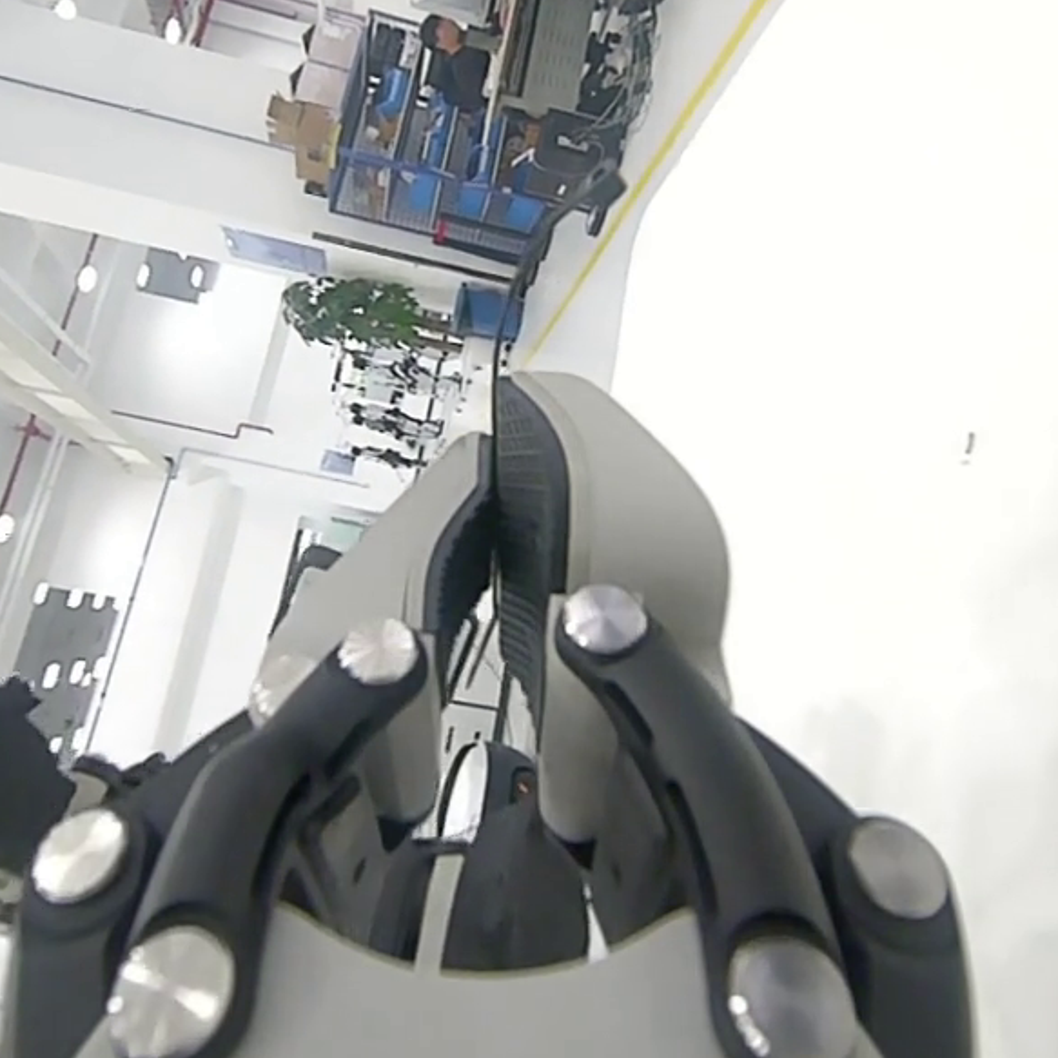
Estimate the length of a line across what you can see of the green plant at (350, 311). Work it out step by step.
Physical span ≈ 109.6 cm
Endpoints: (283, 307), (428, 317)
Span in the image = sqrt((428 - 283)^2 + (317 - 307)^2) = 145 px
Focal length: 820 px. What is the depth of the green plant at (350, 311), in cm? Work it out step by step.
Distance from the camera = focal length * physical span / span in the image = 820 * 109.6 / 145 = 619.8 cm
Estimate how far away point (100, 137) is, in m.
4.849
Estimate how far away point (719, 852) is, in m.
0.067
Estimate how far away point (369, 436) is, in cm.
724.9
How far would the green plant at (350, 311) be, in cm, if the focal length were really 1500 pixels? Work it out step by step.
Distance from the camera = focal length * physical span / span in the image = 1500 * 109.6 / 145 = 1133.8 cm
